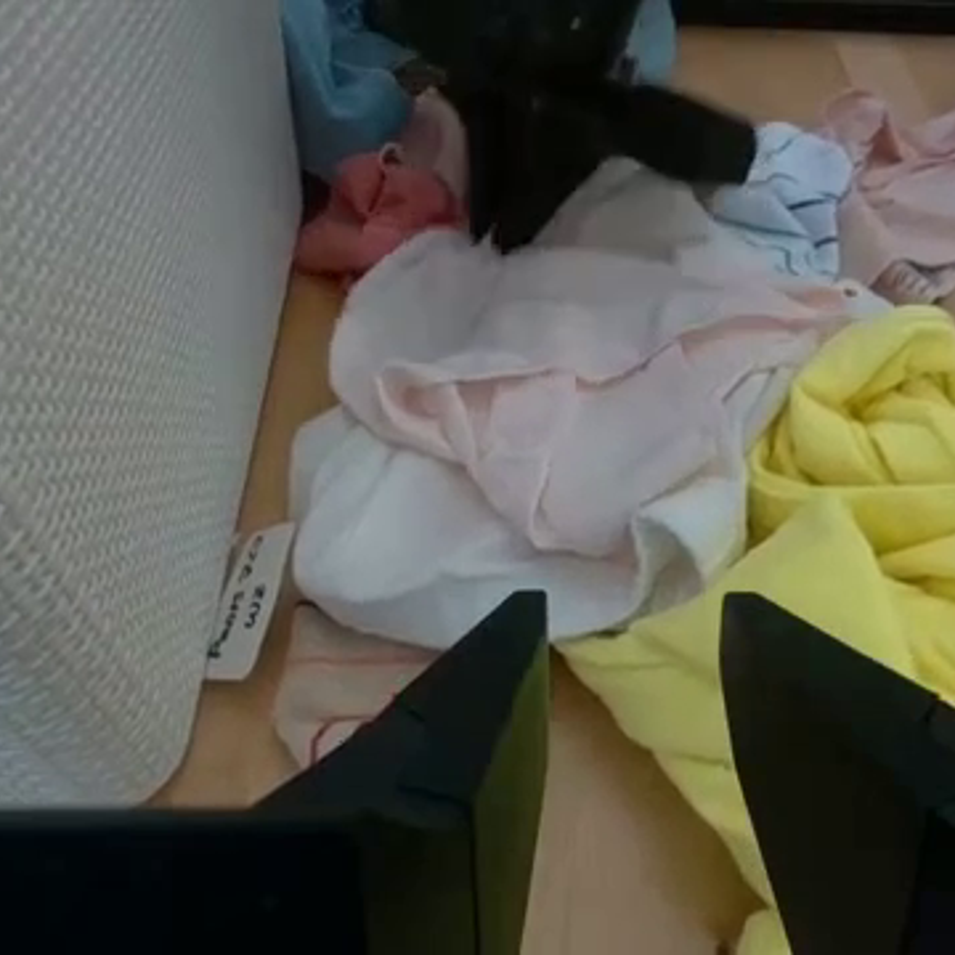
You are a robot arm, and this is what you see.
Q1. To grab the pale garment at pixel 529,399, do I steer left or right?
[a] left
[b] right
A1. a

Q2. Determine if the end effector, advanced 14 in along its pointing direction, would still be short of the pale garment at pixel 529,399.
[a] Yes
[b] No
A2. b

